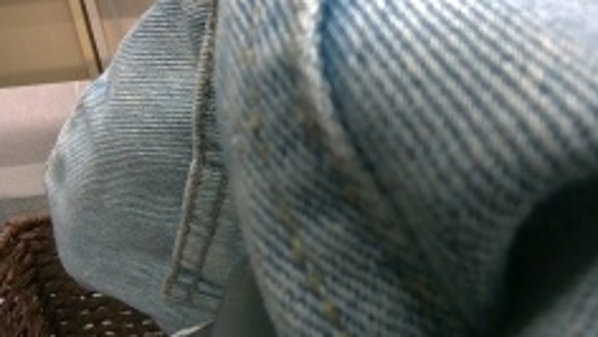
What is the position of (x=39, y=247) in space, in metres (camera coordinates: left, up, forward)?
(0.150, -0.045, 0.344)

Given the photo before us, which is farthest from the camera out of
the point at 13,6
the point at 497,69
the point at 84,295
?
the point at 13,6

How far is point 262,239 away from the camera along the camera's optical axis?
0.071m

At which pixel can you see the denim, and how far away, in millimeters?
(439, 153), 58 millimeters

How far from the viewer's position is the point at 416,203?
0.199ft

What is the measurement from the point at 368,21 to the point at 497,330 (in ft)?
0.127

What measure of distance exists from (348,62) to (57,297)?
35.6 centimetres

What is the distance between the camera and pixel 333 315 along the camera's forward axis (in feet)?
0.220

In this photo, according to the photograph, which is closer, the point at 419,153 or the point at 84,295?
the point at 419,153

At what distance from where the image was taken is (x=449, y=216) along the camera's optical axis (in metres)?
0.059

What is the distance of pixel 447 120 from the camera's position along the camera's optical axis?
0.186 ft

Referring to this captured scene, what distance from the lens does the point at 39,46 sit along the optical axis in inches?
65.77

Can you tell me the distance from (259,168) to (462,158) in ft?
0.083

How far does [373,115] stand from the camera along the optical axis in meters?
0.060

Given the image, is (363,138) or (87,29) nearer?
(363,138)

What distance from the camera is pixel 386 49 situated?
0.194ft

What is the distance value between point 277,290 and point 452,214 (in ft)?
0.081

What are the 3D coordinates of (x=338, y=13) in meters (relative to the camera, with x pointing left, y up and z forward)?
(-0.005, 0.018, 0.062)
